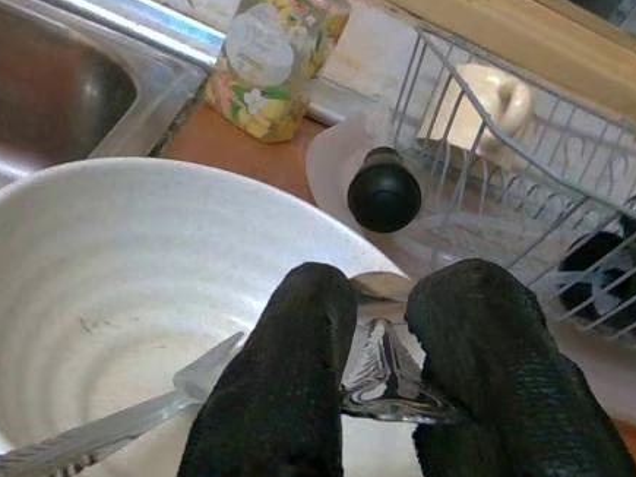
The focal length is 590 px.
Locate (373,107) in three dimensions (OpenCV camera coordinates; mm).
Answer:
(53, -126, 562)

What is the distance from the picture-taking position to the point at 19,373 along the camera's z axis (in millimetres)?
176

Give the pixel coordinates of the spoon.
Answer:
(382,379)

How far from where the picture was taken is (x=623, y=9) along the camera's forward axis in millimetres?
590

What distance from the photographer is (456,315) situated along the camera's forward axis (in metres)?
0.081

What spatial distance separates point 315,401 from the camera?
0.065 meters

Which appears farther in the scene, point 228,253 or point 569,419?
point 228,253

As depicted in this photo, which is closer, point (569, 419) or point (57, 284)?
point (569, 419)

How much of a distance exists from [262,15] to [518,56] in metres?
0.267

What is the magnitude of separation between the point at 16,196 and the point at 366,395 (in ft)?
0.477

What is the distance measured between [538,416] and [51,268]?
183 mm

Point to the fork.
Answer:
(47, 452)

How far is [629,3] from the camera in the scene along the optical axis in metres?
0.587

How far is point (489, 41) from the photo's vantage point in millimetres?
553

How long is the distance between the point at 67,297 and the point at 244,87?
0.282 m

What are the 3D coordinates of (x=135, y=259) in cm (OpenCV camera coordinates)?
(-7.3, 0.9, 23.7)

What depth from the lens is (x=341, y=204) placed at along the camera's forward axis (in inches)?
15.34

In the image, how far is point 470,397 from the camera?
71 mm
